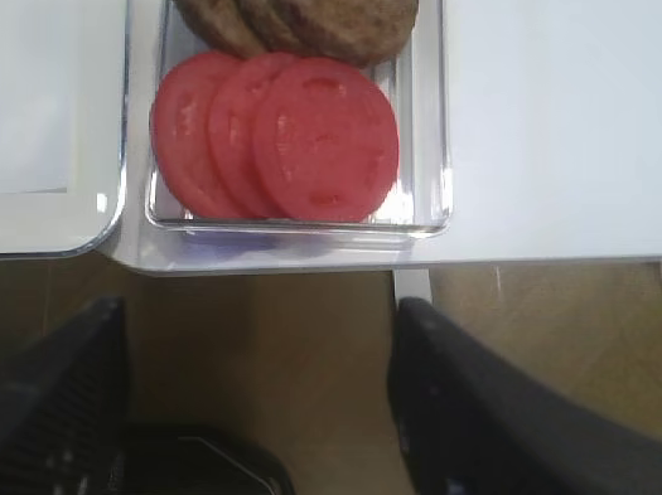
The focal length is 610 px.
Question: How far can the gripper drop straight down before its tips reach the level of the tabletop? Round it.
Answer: 18 centimeters.

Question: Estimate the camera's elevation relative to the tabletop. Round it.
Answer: 31 centimeters.

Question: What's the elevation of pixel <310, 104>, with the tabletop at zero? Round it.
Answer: 4 centimeters.

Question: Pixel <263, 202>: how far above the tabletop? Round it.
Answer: 4 centimeters.

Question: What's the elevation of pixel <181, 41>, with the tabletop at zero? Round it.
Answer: 4 centimeters.

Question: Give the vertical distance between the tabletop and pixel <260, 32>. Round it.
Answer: 4 centimeters.

